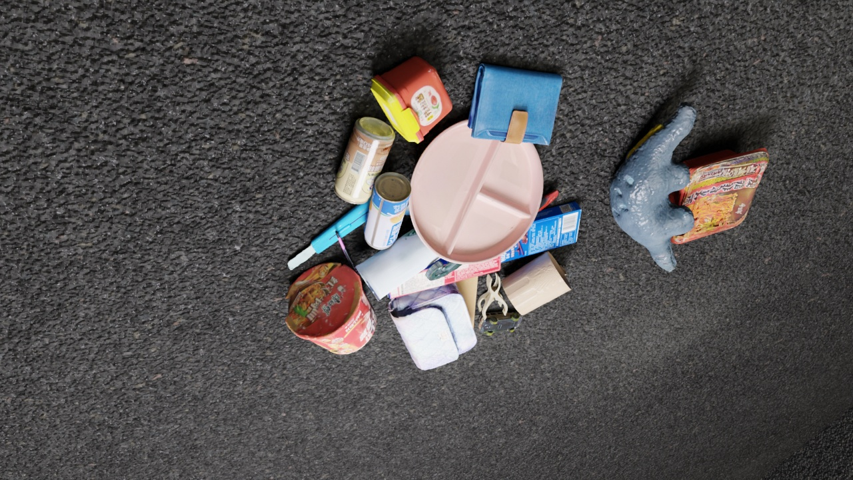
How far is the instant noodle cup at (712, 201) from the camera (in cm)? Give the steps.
Edge pixels: (765, 148), (672, 243)
Real size across the line of sight ≈ 24.2 cm
Apparent size = sqrt((765 - 672)^2 + (243 - 148)^2) = 133 px
Focal length ≈ 610 px
Distance from the camera = focal length * real size / apparent size = 610 * 24.2 / 133 = 111.0 cm
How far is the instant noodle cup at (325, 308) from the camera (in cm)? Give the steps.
Edge pixels: (334, 262), (334, 353)
Real size across the line of sight ≈ 15.3 cm
Apparent size = 353 - 262 = 91 px
Distance from the camera = focal length * real size / apparent size = 610 * 15.3 / 91 = 102.6 cm
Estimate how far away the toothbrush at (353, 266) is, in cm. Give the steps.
Edge pixels: (336, 234), (366, 291)
Real size across the line of sight ≈ 10.8 cm
Apparent size = sqrt((366 - 336)^2 + (291 - 234)^2) = 64 px
Distance from the camera = focal length * real size / apparent size = 610 * 10.8 / 64 = 102.9 cm
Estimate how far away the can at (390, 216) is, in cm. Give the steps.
Edge pixels: (395, 172), (379, 250)
Real size across the line of sight ≈ 11.8 cm
Apparent size = sqrt((395 - 379)^2 + (250 - 172)^2) = 80 px
Distance from the camera = focal length * real size / apparent size = 610 * 11.8 / 80 = 90.0 cm
